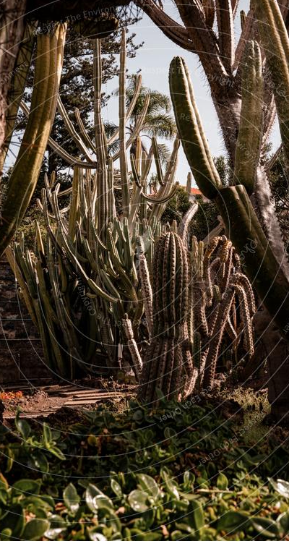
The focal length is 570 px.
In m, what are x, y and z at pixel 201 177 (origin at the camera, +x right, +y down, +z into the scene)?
(0.39, -0.64, 3.83)

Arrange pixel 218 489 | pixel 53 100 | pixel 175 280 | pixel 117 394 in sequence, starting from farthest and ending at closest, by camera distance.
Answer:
pixel 117 394 > pixel 175 280 > pixel 53 100 > pixel 218 489

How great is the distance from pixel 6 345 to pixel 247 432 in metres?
5.69

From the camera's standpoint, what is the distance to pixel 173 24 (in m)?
6.32

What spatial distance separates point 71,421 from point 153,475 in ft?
4.53

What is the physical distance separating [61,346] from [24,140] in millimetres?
4709

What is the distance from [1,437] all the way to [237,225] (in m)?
2.00

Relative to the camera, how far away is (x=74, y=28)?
3203 mm

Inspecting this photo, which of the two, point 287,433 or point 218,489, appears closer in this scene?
point 218,489

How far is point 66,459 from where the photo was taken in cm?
246

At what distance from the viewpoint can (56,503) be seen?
7.08 feet

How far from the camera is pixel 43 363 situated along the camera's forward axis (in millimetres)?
8261

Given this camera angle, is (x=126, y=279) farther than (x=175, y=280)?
Yes

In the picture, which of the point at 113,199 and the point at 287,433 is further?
the point at 113,199

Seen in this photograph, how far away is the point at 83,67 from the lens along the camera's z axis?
48.6 feet

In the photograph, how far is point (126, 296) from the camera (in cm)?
708

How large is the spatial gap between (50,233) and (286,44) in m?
4.67

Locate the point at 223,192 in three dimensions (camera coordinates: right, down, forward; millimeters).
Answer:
(521, -528, 3747)

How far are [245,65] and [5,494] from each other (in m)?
3.21

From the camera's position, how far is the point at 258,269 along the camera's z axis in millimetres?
3690

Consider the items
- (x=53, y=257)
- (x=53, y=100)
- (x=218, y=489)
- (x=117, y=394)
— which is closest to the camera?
(x=218, y=489)

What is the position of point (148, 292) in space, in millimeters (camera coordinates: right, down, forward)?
(38, 188, 5498)

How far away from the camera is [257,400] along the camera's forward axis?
17.0ft
